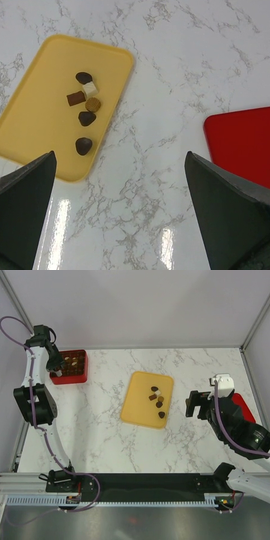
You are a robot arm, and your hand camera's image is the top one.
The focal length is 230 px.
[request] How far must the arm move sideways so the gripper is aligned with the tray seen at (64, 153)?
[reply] Left: 107 millimetres
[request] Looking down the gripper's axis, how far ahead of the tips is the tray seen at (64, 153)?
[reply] 173 millimetres
